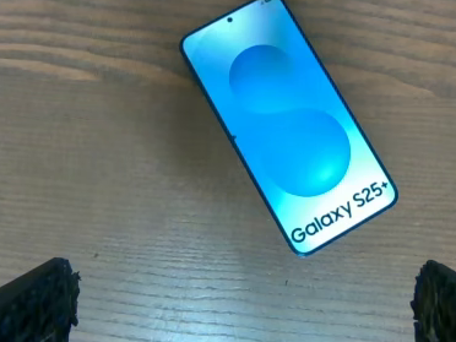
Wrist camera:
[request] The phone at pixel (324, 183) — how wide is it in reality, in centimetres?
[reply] The estimated width of the phone at pixel (324, 183) is 7.5 centimetres.
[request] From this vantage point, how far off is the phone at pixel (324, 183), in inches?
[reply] Seen from the camera, the phone at pixel (324, 183) lies at a depth of 9.7 inches.
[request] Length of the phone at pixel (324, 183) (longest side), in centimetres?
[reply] From one end to the other, the phone at pixel (324, 183) is roughly 15.8 centimetres.
